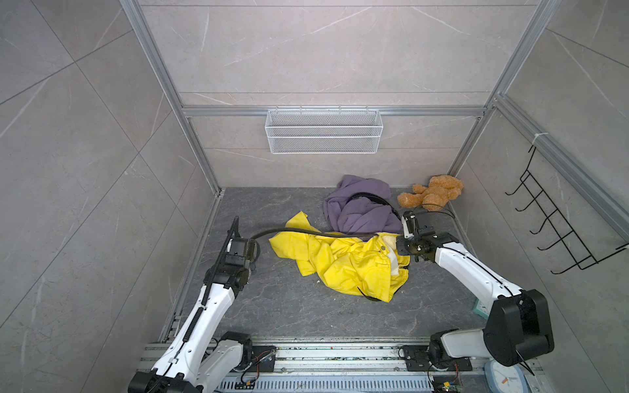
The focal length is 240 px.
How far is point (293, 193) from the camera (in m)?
1.219
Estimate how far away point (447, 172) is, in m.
1.198
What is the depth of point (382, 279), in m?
0.837
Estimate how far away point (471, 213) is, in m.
1.091
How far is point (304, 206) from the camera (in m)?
1.157
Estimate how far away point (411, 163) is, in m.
1.153
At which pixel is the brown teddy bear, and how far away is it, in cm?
(441, 190), 110.9 cm
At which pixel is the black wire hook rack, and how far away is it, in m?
(530, 186), 0.786 m
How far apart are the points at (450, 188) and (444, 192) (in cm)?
5.0
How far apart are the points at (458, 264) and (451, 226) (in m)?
0.625
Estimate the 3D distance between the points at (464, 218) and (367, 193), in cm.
46.1
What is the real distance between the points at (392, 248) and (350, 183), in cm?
43.8
